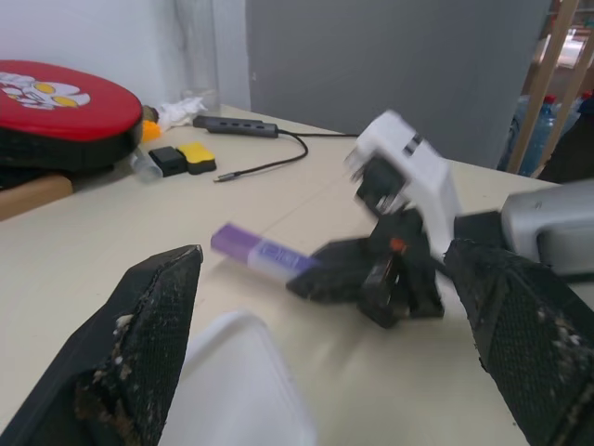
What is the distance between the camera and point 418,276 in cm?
22.6

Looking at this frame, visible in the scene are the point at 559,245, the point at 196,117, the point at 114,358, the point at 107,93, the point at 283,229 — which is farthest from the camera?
the point at 196,117

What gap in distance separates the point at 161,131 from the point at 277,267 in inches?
20.47

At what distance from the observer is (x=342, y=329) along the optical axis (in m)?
0.267

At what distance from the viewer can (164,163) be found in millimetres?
509

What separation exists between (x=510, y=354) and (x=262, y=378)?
0.382 ft

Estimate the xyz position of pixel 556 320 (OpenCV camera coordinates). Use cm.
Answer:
(4.4, 1.6, 6.1)

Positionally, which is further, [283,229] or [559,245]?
[283,229]

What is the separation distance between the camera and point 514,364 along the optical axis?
0.072 metres

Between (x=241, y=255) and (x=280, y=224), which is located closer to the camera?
(x=241, y=255)

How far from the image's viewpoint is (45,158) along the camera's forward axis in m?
0.411

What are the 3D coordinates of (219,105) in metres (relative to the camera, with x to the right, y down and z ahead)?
(-0.158, -0.244, 0.758)

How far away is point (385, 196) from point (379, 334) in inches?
4.24

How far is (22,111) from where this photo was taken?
0.400 m

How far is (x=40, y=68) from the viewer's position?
0.515 m

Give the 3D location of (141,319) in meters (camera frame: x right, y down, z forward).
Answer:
(-0.027, 0.017, 0.064)

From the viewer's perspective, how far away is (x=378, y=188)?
8.16 inches

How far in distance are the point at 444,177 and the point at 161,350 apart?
0.610 ft

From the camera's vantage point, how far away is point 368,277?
228 mm

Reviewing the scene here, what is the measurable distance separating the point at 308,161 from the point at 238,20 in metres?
0.481

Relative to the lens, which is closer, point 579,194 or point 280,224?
point 579,194

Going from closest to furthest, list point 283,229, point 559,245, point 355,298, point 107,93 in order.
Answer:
point 559,245 < point 355,298 < point 283,229 < point 107,93

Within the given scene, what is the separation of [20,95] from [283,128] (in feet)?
1.323
